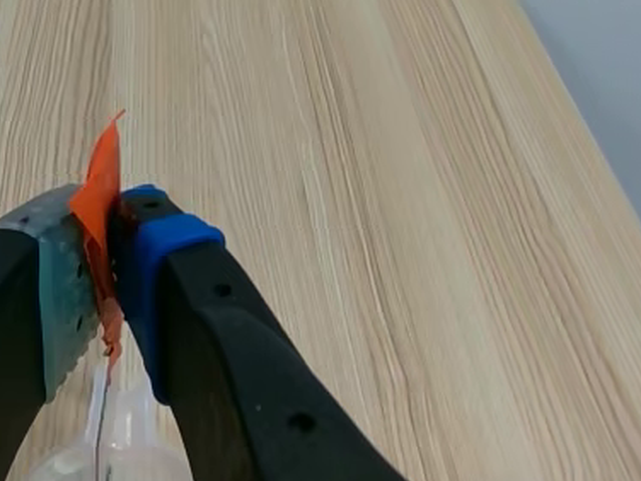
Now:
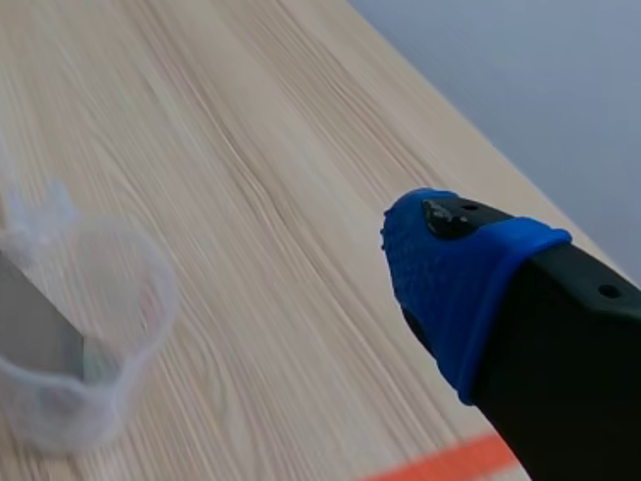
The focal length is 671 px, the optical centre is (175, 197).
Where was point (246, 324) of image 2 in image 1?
out of view
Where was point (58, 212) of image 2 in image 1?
hidden
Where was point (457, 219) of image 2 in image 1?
on the gripper
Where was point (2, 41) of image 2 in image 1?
[161, 101]
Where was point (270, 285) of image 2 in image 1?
out of view
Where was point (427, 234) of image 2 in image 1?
on the gripper
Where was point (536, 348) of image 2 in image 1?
on the gripper
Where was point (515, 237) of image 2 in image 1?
on the gripper
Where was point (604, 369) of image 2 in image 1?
on the gripper
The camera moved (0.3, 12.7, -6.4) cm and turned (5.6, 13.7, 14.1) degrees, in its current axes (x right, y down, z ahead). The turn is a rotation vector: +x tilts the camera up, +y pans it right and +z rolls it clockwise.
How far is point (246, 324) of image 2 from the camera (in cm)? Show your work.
Same point in image 1: out of view, so can't triangulate
Estimated depth ≈ 39.6 cm
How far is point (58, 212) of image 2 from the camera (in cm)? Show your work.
Same point in image 1: hidden, so can't triangulate
Estimated depth ≈ 43.9 cm
